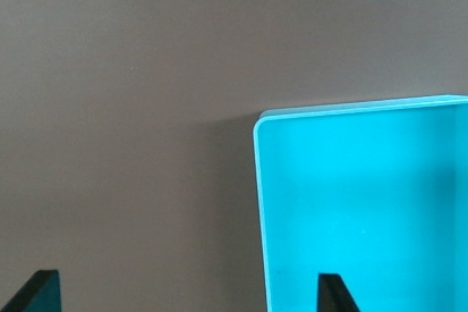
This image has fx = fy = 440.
Query: How far am I from the turquoise bin at (391, 195), measured at the fingertips? Measure in cm. Round it.
Result: 40 cm
